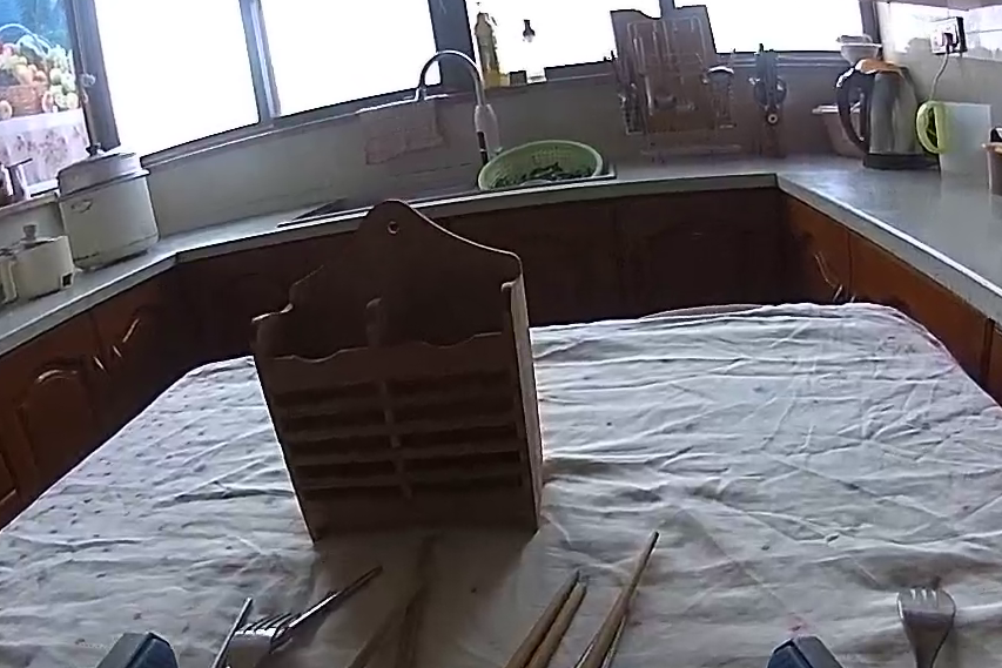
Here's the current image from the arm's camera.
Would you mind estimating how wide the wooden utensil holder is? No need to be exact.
Approx. 0.15 m
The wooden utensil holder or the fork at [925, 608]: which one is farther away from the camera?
The wooden utensil holder
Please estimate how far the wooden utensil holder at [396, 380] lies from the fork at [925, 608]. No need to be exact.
Approx. 0.29 m
